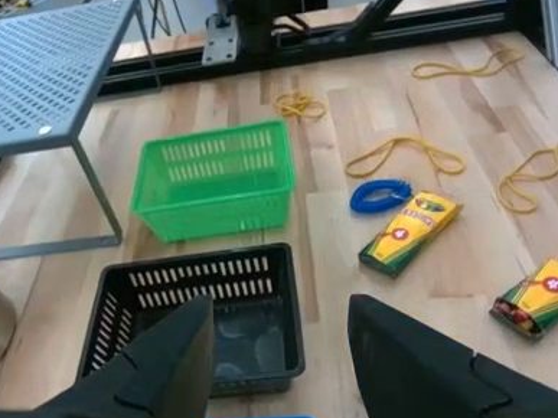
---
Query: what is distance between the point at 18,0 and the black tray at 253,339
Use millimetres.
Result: Roughly 4519 millimetres.
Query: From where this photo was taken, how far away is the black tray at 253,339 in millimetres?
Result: Close to 367 millimetres.
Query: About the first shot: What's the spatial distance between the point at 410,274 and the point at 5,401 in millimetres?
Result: It comes to 346 millimetres.
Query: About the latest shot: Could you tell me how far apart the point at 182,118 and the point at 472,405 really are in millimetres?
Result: 603 millimetres
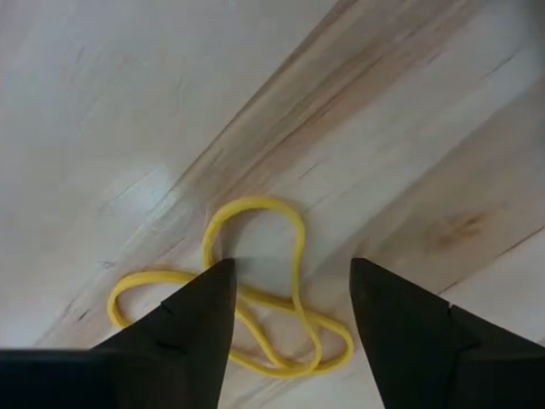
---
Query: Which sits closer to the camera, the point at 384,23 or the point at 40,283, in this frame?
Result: I'd say the point at 384,23.
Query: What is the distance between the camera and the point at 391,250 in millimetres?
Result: The point at 391,250 sits about 106 millimetres away.
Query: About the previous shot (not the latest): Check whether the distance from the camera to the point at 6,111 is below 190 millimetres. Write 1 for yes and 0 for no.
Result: 0
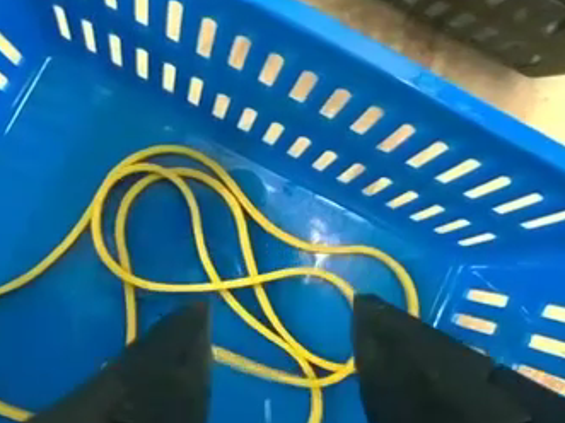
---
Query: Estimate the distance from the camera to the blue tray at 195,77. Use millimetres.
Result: Its depth is about 123 millimetres.
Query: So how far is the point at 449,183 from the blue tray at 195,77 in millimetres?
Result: 60 millimetres or so.
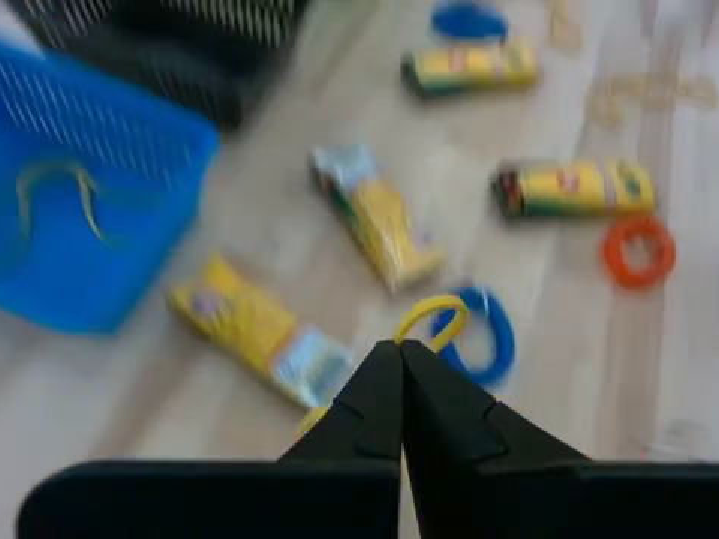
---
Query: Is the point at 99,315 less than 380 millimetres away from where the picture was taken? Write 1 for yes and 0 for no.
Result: 1
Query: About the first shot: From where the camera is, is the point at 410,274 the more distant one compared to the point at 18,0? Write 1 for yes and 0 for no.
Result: 0
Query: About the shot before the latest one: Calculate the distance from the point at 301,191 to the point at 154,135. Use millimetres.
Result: Roughly 40 millimetres in a straight line.
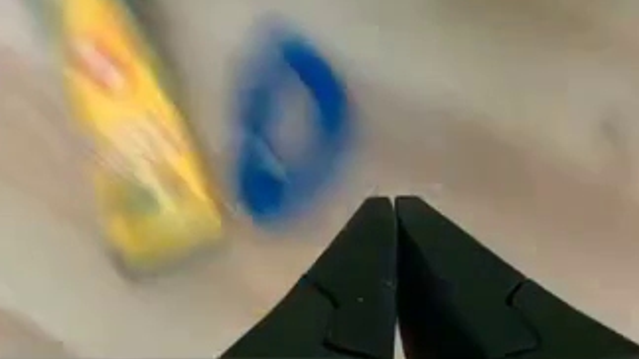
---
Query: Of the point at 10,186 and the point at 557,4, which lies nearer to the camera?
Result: The point at 557,4 is closest.
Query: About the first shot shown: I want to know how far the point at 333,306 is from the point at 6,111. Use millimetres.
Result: The distance is about 343 millimetres.
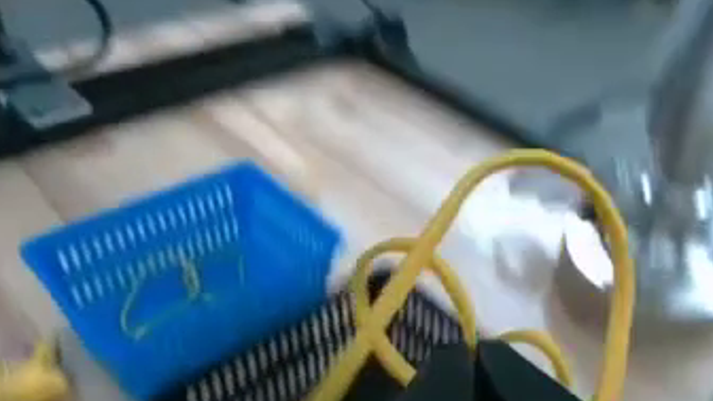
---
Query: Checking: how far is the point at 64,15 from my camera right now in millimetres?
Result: Somewhere near 2873 millimetres.
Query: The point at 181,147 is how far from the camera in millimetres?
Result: That's 607 millimetres.
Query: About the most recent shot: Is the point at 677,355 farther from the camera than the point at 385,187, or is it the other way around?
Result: My answer is the point at 385,187.
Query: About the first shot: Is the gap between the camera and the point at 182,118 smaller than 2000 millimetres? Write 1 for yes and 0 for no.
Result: 1
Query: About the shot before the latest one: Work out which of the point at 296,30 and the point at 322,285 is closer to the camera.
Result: The point at 322,285 sits closer.
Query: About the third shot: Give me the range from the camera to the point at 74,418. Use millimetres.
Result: 57 millimetres, roughly.
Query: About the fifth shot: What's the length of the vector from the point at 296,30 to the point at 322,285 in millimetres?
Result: Straight line: 150 millimetres.
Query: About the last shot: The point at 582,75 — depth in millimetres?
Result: 2660 millimetres or so.
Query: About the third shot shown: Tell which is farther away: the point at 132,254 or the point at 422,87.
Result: The point at 132,254 lies farther out.
